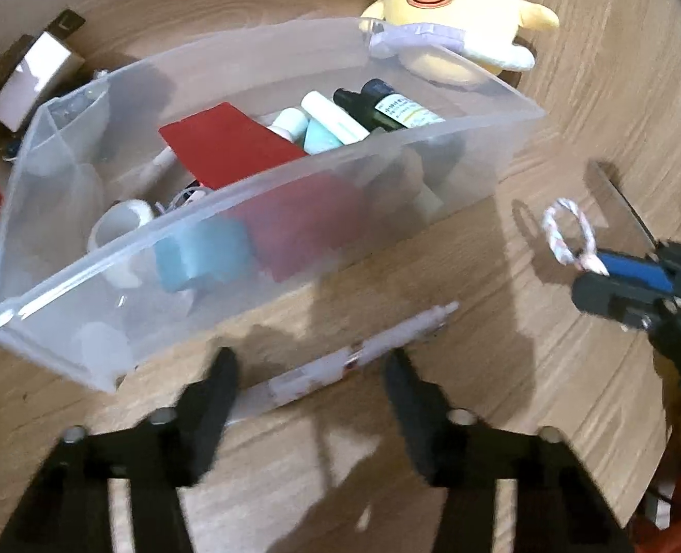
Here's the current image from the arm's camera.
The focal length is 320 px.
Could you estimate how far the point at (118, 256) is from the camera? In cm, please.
Around 6.5 centimetres.
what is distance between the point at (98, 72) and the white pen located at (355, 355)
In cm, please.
Around 27.4 centimetres.
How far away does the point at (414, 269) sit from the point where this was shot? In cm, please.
Around 16.1 centimetres.
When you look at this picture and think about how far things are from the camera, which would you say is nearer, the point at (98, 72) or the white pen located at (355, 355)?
The white pen located at (355, 355).
